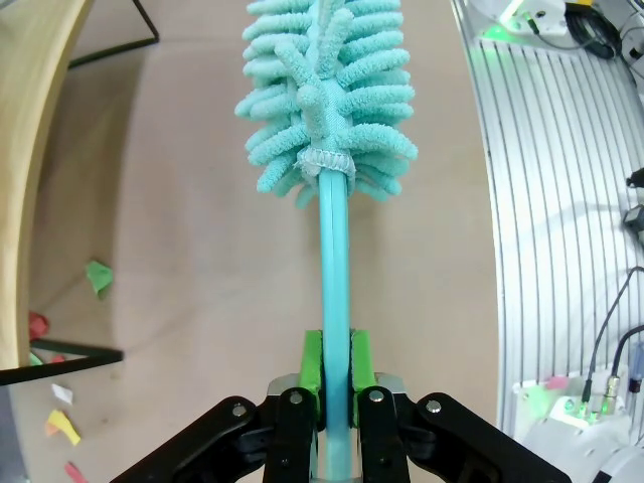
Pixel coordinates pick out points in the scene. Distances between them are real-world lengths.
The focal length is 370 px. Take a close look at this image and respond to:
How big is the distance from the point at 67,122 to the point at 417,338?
51.1 centimetres

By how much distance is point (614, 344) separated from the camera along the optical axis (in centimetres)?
46.5

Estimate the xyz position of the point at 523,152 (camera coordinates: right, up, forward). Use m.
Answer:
(0.322, 0.156, 0.523)

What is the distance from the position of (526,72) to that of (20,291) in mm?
772

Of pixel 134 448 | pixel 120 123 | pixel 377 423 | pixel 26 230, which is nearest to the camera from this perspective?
pixel 377 423

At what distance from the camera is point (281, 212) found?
1.186ft

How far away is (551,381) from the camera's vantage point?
0.454 metres

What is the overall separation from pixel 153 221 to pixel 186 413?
0.205m

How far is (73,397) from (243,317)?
24.5 cm

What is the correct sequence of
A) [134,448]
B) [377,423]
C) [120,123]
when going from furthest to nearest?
[120,123], [134,448], [377,423]

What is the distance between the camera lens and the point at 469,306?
0.346 meters

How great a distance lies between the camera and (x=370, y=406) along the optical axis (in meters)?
0.103

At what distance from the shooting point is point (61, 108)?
1.280 feet

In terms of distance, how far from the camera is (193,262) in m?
0.355

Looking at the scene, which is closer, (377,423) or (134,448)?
(377,423)

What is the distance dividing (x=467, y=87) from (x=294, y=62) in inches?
12.83

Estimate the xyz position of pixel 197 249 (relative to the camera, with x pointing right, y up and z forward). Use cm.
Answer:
(-13.1, -0.1, 35.7)

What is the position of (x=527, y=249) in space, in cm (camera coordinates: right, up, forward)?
(30.6, -0.1, 50.0)

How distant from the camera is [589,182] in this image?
20.25 inches

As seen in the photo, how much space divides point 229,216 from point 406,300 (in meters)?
0.194

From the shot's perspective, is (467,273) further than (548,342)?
No

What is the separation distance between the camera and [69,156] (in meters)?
0.378
